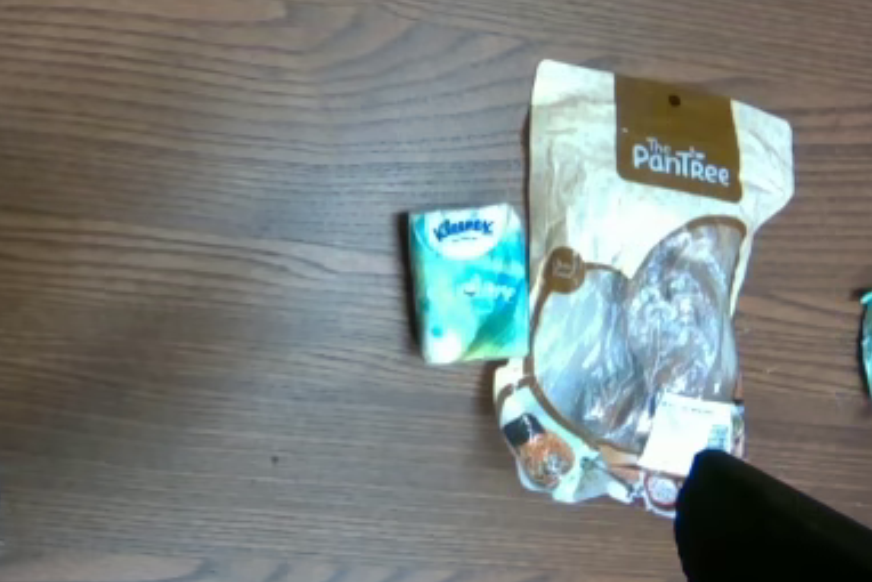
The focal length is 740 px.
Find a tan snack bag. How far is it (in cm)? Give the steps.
Position in the image: (660, 181)
Endpoints: (596, 493), (673, 87)
Span in pixels = √((673 − 596)² + (493 − 87)²) = 413 px
Physical span ≈ 21.9 cm
Distance = focal length × physical span / span in pixels = 740 × 21.9 / 413 = 39.2 cm
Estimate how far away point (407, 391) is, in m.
0.39
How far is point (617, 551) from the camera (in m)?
0.40
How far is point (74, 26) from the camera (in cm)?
36.8
